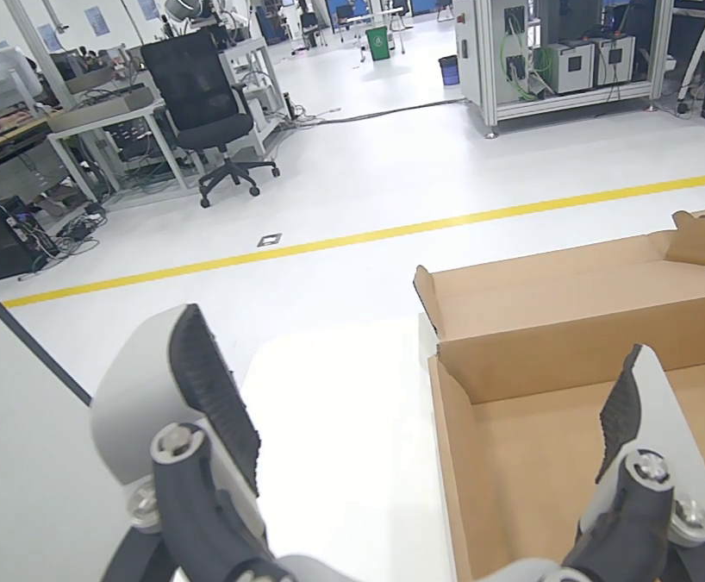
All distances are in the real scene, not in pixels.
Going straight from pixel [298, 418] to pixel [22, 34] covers 426.9 centimeters.
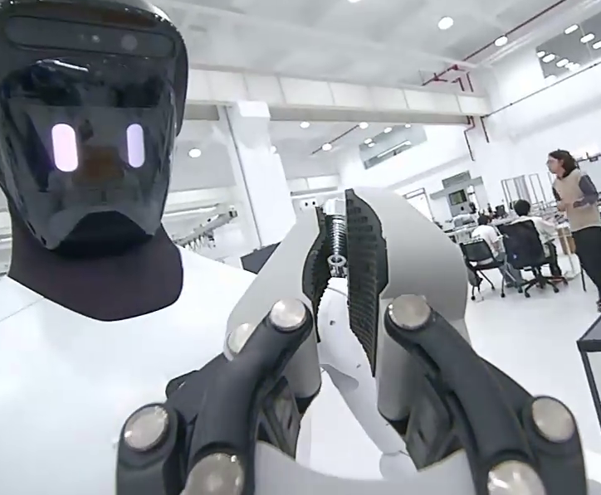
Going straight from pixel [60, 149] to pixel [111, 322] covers 13.8 centimeters.
